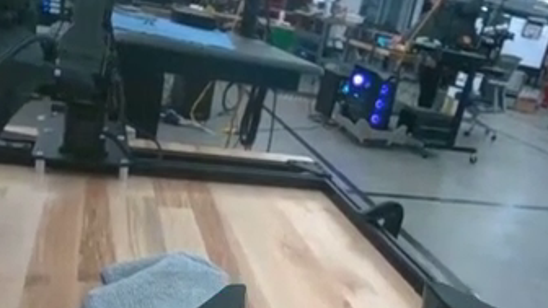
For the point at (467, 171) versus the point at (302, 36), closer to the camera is the point at (467, 171).
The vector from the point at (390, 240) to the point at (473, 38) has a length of 15.7 ft.
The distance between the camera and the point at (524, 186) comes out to 15.6 ft.
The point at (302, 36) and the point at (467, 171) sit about 7.1 ft from each other.
